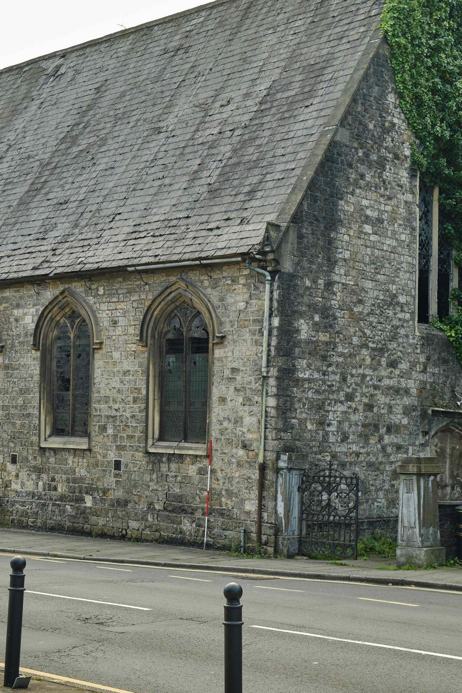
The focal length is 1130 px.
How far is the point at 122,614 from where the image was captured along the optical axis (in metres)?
12.7

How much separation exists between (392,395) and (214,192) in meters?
5.37

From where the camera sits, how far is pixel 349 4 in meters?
24.2

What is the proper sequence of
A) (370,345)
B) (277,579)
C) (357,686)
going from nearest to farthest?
1. (357,686)
2. (277,579)
3. (370,345)

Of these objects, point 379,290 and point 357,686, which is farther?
point 379,290

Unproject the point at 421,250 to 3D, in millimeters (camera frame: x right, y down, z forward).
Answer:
(4014, -2032, 23787)

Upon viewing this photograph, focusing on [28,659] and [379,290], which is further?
[379,290]

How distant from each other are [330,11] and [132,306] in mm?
7901

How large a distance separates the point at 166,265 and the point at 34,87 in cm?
1273

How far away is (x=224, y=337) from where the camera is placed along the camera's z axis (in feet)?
69.1

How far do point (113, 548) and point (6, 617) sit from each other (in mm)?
8708

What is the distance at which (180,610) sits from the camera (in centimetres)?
1299

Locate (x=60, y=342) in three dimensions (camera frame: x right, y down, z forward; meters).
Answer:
(-3.77, -0.08, 24.95)

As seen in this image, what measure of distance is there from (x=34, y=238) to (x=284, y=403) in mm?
8582

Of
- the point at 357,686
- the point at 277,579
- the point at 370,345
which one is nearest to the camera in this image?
the point at 357,686

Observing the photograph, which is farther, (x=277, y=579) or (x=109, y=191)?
(x=109, y=191)

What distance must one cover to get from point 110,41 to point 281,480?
621 inches

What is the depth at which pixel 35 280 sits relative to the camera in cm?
2481

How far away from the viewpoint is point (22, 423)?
83.4 ft

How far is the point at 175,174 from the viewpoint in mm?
23911

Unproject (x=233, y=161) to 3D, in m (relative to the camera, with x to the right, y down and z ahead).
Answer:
(0.06, -3.75, 22.77)

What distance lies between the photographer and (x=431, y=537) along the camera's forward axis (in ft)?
61.8

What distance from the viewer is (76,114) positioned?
29.2 meters
